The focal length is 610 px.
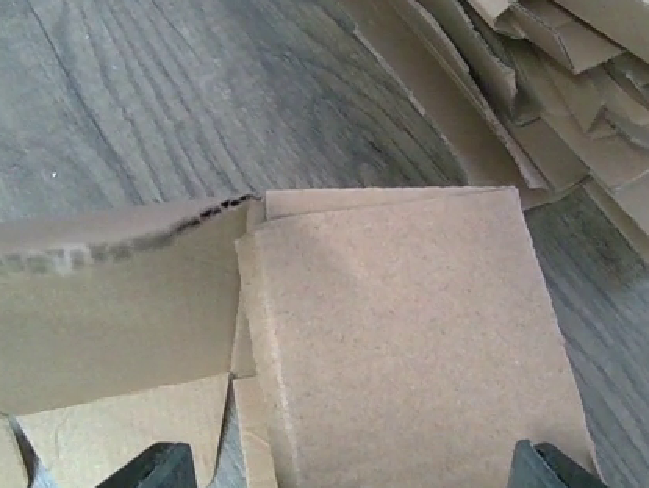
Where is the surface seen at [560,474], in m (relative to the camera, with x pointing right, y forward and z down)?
(0.031, 0.077, 0.030)

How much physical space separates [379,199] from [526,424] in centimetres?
4.6

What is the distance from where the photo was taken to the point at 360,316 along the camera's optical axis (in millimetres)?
102

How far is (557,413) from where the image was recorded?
0.10 m

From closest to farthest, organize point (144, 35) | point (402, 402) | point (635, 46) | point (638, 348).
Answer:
point (402, 402) < point (635, 46) < point (638, 348) < point (144, 35)

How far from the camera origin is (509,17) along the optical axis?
251 millimetres

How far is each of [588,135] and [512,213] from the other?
0.22 metres

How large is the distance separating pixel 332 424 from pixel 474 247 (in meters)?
0.04

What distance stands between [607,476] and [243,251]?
242 millimetres

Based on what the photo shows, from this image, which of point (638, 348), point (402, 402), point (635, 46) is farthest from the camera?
point (638, 348)

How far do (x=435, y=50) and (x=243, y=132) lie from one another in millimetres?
106

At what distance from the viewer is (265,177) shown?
31.5 centimetres

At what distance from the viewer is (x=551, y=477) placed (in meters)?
0.08

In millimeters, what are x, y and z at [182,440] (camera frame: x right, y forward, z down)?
(-62, 266, 86)

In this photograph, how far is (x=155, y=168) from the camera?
31.3 cm

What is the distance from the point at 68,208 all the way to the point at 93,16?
4.59 inches

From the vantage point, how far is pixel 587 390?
0.28 m

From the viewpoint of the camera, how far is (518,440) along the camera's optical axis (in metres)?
0.10

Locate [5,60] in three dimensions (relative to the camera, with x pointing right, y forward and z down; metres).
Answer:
(-0.170, 0.331, -0.098)

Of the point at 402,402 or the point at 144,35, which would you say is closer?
the point at 402,402

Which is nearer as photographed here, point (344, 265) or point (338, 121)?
point (344, 265)

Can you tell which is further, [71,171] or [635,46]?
[71,171]

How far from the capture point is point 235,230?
0.11 meters
